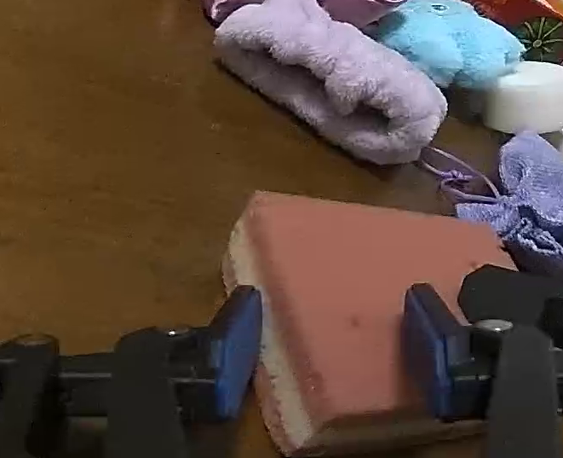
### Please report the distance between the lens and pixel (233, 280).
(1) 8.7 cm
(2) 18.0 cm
(2)

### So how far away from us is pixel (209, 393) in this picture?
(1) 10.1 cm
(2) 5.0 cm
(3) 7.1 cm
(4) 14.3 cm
(1)

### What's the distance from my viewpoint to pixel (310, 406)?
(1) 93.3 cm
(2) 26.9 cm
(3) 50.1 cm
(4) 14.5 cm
(4)

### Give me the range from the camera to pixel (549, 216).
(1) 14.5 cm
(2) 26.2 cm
(2)

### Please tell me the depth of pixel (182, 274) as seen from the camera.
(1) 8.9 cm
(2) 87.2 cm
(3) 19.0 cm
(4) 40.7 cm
(3)

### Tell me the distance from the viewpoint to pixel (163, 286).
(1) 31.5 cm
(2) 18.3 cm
(2)

